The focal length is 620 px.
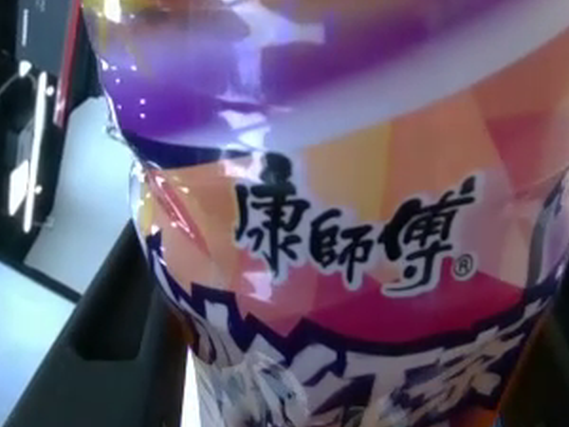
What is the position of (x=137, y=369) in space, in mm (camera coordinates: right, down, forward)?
(-19, 20, 82)

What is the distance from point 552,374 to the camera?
8.2 centimetres

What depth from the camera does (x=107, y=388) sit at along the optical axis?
7.9 cm

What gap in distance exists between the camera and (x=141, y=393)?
7.8cm

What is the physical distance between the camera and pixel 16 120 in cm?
467.1

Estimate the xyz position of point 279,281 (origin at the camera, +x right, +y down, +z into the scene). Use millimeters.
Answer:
(-1, 8, 69)

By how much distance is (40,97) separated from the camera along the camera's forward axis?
182.06 inches

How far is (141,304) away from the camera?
9.5 cm

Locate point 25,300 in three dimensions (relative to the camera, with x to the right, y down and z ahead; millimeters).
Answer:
(-263, 89, 633)

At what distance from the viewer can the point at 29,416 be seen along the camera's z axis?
0.246 ft

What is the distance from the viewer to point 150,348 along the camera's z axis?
0.09m

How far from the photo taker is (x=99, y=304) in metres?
0.09
